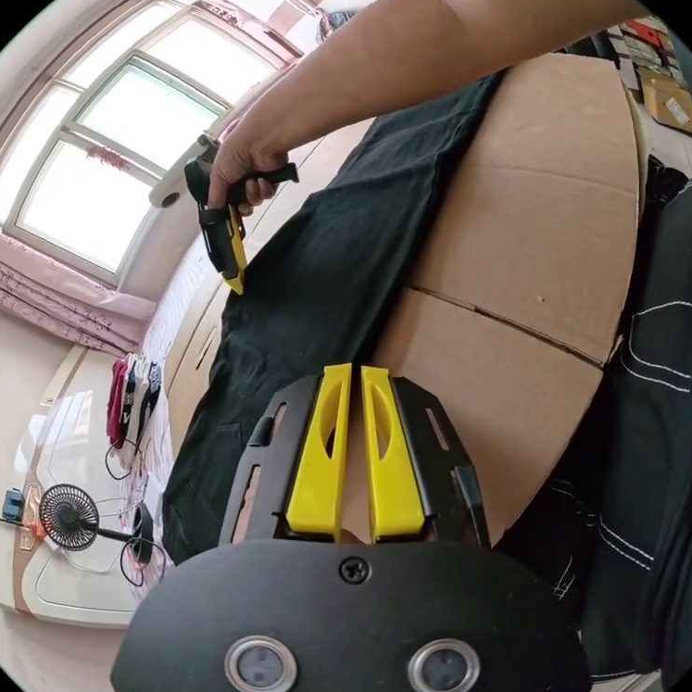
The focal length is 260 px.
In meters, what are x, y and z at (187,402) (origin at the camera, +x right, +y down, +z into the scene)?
(-0.557, 0.187, 0.800)

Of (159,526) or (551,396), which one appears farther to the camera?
(159,526)

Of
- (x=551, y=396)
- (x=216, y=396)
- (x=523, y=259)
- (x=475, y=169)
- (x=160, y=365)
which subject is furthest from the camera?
(x=160, y=365)

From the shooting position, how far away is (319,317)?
0.43 meters

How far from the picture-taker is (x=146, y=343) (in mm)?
2331

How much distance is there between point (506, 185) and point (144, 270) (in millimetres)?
3927

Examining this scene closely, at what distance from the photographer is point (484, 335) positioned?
0.26 meters

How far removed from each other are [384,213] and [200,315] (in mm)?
932

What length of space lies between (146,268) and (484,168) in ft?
12.72

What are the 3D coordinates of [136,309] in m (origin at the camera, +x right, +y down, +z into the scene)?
(-2.700, -0.530, 2.725)

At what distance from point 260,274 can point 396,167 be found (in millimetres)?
412

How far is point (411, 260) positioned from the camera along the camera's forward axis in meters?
0.37

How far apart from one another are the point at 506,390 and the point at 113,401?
1.80 m

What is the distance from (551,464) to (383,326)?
0.26 meters

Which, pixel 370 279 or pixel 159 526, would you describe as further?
pixel 159 526

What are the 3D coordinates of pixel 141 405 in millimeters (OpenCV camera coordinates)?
(-1196, 317, 1212)

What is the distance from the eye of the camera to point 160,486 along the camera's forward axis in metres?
0.77

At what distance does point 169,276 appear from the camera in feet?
9.94

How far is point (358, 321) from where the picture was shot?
14.66 inches

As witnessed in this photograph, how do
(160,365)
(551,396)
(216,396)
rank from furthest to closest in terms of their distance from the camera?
(160,365)
(216,396)
(551,396)

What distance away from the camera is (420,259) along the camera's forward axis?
14.17 inches

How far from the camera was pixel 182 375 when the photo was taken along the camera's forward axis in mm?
936

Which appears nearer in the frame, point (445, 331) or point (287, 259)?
point (445, 331)
